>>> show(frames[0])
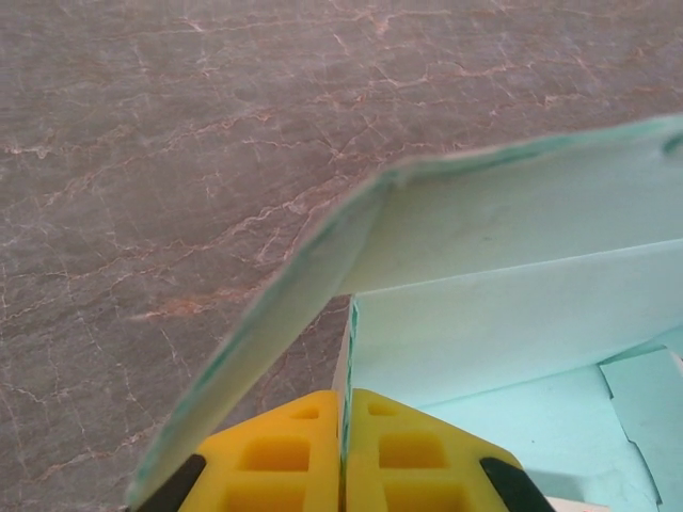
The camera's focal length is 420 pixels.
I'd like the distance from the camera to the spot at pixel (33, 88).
Roughly 251 mm.

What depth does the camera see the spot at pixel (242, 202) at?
Roughly 236 mm.

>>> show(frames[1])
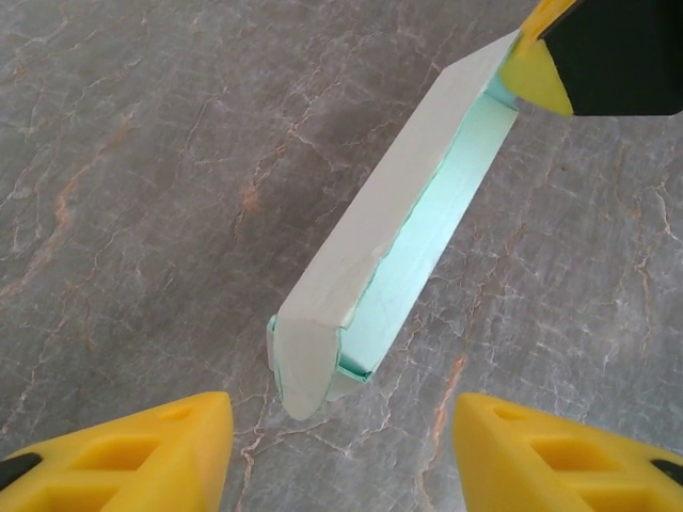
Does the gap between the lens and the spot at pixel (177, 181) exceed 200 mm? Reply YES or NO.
YES.

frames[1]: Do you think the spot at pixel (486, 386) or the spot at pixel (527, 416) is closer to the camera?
The spot at pixel (527, 416).

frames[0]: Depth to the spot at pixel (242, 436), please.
Roughly 71 mm.

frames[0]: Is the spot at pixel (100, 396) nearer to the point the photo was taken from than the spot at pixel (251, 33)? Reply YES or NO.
YES.

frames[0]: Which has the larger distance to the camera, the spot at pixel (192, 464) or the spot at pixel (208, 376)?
The spot at pixel (208, 376).

